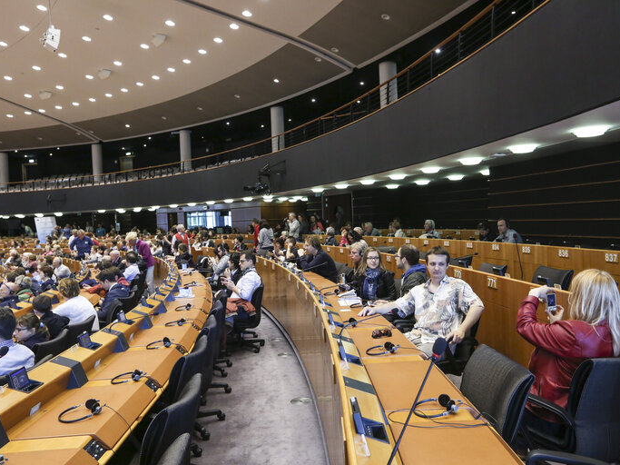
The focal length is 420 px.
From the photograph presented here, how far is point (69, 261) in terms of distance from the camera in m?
11.3

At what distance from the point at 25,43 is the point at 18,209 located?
44.0 ft

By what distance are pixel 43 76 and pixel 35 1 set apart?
18.6 ft

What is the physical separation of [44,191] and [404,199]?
1904 cm

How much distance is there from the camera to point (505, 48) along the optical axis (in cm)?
514

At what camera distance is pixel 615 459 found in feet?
6.71

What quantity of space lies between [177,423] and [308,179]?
34.5 feet

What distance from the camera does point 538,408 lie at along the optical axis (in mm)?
2133

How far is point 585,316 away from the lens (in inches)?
84.6

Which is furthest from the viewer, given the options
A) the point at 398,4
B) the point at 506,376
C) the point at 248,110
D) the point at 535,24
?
the point at 248,110

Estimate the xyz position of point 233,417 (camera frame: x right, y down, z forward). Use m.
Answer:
(-0.65, 1.56, 3.53)

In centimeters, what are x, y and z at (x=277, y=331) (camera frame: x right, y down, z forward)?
(-49, 149, 626)

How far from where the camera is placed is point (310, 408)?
363cm

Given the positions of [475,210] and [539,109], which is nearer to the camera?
[539,109]

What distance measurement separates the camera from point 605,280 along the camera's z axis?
211cm

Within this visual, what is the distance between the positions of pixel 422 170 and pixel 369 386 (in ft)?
24.6

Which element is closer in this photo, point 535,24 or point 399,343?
point 399,343

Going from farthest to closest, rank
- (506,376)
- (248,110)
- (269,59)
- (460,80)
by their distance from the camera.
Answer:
(248,110)
(269,59)
(460,80)
(506,376)

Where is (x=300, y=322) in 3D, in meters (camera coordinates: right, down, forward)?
(-0.11, 1.03, 4.74)

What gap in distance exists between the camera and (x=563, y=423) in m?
2.04

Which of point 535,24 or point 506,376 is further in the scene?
point 535,24

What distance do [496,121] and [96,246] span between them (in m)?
10.5

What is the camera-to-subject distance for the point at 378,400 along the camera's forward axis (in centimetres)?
176
